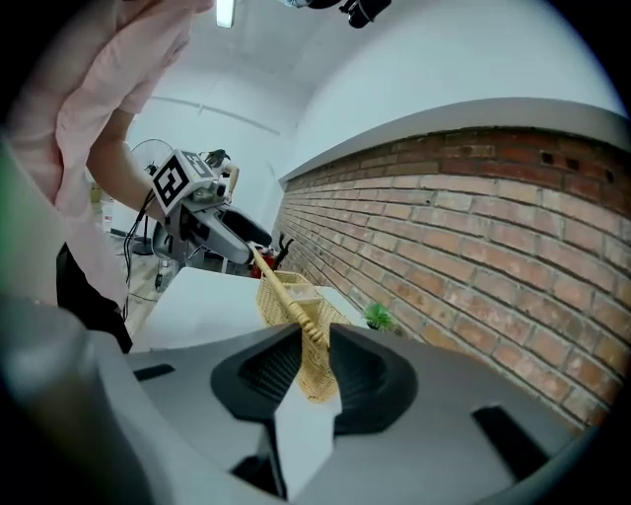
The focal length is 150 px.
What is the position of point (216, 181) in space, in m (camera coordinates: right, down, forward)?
(-0.157, -0.110, 0.199)

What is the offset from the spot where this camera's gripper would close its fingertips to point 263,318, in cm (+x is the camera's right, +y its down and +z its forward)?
(-11.9, 11.0, 22.6)

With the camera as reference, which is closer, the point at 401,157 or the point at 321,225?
the point at 401,157

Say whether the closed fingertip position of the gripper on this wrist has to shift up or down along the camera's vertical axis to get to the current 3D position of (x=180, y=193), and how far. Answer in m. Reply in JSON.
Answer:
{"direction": "up", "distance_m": 0.125}

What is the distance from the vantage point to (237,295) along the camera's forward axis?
38.0 cm

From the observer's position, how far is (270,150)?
1866mm

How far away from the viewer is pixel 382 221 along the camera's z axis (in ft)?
1.740

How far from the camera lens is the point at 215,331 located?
0.238 meters

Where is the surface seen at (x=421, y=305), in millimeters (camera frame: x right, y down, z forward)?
(291, 150, 346)

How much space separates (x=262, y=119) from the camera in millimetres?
1696

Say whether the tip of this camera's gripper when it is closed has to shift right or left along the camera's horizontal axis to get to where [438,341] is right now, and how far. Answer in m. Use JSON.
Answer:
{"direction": "right", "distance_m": 0.317}

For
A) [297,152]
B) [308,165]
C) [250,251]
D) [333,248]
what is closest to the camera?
[250,251]

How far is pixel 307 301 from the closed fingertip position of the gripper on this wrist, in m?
0.231

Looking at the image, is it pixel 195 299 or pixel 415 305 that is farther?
pixel 415 305

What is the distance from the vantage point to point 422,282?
0.360 metres

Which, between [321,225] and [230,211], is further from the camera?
[321,225]

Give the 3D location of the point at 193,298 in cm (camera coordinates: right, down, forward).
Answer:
(-29.6, 11.5, 29.3)

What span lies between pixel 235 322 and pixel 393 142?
0.854m

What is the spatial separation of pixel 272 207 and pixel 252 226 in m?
1.979

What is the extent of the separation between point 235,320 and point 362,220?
582mm

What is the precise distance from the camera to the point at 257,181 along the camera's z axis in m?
1.921

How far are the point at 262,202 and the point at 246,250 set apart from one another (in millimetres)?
2077

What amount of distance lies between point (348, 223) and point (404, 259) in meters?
0.340

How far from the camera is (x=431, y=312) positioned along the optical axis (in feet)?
1.041

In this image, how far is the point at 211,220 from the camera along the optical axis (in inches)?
6.74

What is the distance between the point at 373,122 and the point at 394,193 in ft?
0.977

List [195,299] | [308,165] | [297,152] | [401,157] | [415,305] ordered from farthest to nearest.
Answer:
[297,152] > [308,165] > [401,157] > [415,305] > [195,299]
